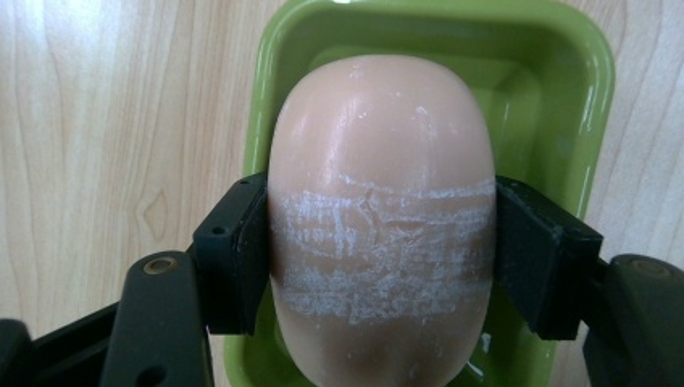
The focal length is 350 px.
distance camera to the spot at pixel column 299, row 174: 2.7 in
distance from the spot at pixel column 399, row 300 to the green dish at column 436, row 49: 2.9 in
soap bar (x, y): column 381, row 218
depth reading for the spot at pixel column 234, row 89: 5.2 in
